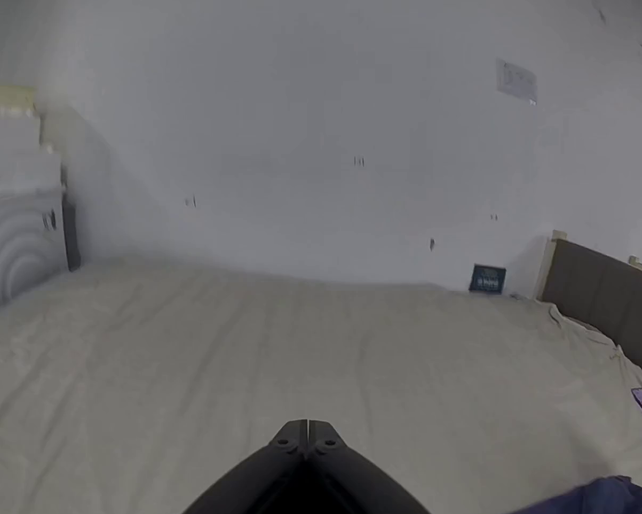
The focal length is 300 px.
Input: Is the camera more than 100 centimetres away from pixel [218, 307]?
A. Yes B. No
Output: B.
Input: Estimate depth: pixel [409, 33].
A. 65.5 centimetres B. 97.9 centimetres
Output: B.
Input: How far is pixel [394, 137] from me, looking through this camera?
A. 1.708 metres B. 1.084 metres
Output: B.
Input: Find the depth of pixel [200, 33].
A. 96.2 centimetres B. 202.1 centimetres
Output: A.
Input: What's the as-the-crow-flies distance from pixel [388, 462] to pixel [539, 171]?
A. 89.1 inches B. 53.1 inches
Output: B.
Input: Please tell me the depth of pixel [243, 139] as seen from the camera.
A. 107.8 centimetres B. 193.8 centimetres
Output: A.
